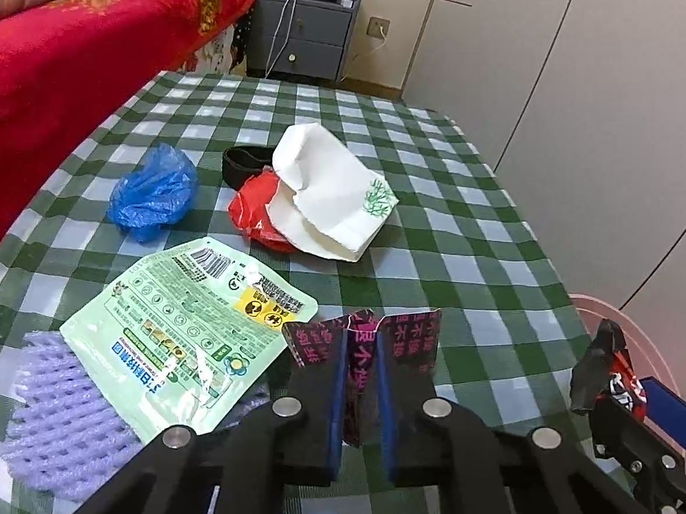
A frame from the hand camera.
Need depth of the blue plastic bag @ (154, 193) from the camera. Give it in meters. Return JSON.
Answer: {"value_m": 0.211}
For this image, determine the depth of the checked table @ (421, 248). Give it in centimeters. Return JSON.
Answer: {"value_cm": 28.3}
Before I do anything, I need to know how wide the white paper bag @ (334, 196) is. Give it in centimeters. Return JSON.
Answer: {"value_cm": 8.4}
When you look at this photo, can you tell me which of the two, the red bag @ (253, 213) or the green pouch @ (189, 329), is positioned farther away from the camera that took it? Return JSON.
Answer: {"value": "red bag"}
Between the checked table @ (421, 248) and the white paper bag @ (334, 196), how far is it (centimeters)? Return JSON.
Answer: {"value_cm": 9.0}
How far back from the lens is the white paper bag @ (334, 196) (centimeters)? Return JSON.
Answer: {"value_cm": 23.2}
